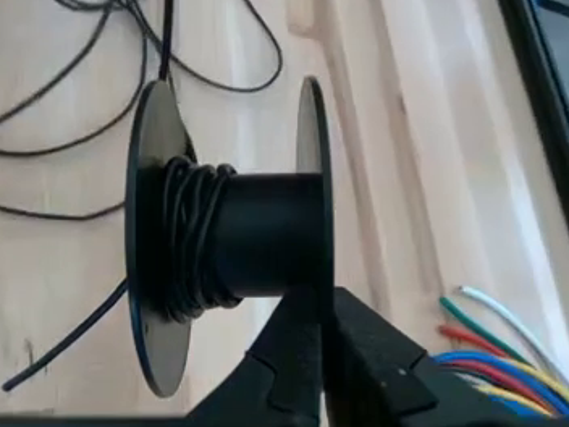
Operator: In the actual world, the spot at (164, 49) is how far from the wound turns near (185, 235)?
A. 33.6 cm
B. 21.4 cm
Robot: B. 21.4 cm
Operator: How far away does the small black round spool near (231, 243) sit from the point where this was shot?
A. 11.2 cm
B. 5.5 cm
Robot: A. 11.2 cm
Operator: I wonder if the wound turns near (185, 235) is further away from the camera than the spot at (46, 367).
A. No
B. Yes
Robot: A. No
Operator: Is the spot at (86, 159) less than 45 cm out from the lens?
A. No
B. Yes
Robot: B. Yes
